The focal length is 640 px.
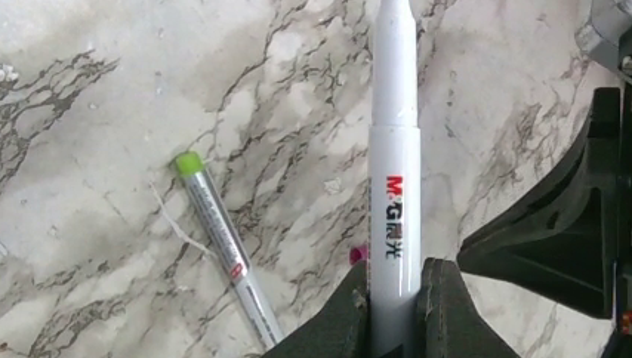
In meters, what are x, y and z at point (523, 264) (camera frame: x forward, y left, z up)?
(0.290, -0.097, -0.040)

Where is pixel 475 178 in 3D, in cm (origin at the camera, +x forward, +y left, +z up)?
(40.1, -10.3, 0.1)

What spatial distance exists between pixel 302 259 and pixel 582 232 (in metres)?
0.132

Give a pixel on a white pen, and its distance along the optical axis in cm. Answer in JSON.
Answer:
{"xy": [394, 113], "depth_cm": 12.0}

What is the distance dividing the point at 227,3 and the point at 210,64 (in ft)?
0.097

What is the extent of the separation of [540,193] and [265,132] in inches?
5.09

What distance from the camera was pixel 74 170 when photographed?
0.828ft

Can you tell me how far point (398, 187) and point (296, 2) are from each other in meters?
0.223

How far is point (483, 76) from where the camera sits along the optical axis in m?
0.413

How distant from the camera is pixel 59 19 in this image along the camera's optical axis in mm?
254

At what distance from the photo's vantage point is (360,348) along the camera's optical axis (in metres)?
0.091

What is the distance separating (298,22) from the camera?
32.1 centimetres

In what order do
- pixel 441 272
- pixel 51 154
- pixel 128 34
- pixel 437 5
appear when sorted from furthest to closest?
pixel 437 5, pixel 128 34, pixel 51 154, pixel 441 272

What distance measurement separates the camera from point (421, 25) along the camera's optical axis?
0.377 m

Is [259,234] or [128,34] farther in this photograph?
[259,234]

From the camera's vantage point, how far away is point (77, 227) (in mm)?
252

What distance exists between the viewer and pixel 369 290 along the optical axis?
117 millimetres

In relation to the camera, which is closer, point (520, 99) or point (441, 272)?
point (441, 272)
